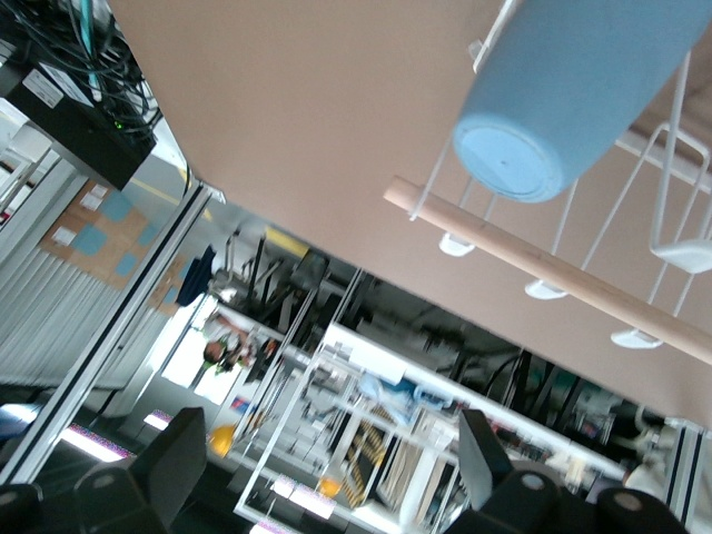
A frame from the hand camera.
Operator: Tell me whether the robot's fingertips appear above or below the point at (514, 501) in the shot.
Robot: In the shot, the robot's fingertips are above the point at (514, 501).
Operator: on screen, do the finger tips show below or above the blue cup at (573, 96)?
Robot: In the shot, the finger tips are below the blue cup at (573, 96).
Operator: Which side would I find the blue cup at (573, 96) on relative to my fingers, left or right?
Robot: Right, judging by the image.
